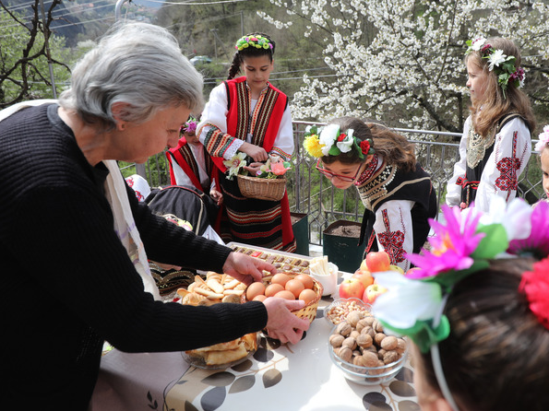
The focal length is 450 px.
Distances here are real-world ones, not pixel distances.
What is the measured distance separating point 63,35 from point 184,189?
88.6ft

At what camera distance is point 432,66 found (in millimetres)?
9065

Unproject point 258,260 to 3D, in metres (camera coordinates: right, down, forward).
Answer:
(-0.07, 0.23, 1.94)

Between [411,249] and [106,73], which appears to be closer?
[106,73]

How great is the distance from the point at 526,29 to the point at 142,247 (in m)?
8.99

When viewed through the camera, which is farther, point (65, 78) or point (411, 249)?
point (65, 78)

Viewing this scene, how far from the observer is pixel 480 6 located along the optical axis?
27.2 feet

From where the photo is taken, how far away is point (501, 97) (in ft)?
9.80

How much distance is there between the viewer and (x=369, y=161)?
2683mm

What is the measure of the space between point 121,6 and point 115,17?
0.17 metres

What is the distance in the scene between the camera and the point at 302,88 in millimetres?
10628

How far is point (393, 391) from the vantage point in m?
1.40

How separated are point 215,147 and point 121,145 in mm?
2268

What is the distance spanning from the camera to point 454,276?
2.72ft

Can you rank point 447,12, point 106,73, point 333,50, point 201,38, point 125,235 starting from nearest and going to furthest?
point 106,73 < point 125,235 < point 447,12 < point 333,50 < point 201,38

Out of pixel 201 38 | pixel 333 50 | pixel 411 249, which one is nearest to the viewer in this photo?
pixel 411 249

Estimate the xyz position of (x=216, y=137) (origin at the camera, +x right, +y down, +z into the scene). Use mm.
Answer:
(-458, -539, 3618)

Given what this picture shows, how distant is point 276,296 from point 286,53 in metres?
14.5

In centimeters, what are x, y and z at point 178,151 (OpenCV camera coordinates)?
(-81, -46, 390)

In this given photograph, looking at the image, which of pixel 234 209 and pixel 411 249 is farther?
pixel 234 209

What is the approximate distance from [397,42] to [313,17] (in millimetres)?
2258

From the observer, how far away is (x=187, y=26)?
2003 cm

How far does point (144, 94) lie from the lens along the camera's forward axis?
4.18 feet
